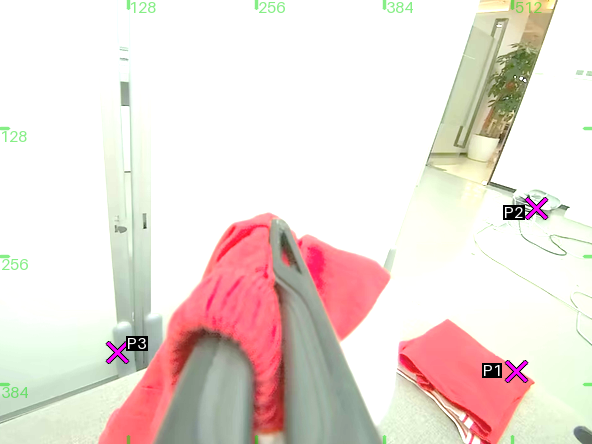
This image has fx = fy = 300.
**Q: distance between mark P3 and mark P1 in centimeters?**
approx. 80.2 centimetres

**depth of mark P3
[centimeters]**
approx. 65.9 centimetres

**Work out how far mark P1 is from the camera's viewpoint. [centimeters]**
approx. 57.0 centimetres

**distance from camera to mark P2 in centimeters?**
approx. 296.9 centimetres

